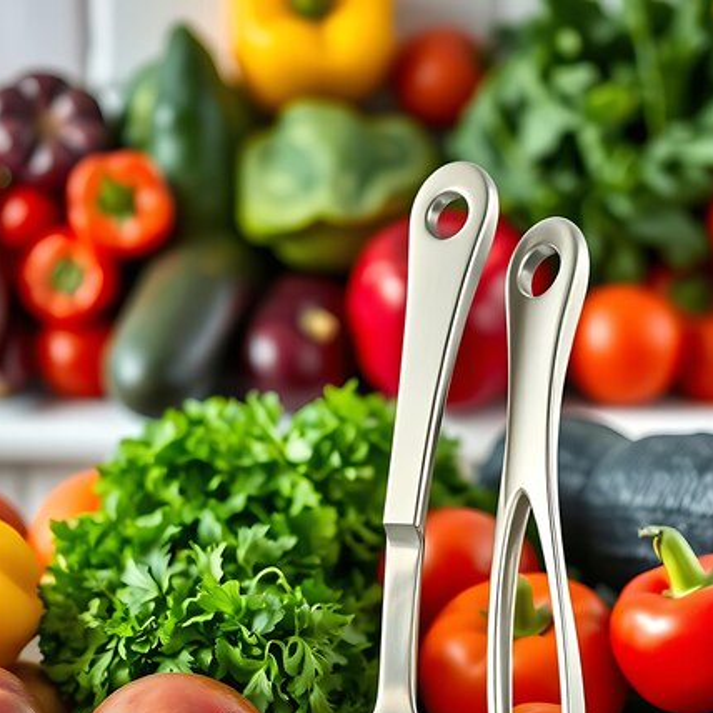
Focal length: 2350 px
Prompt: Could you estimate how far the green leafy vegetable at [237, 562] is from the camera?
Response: 910 mm

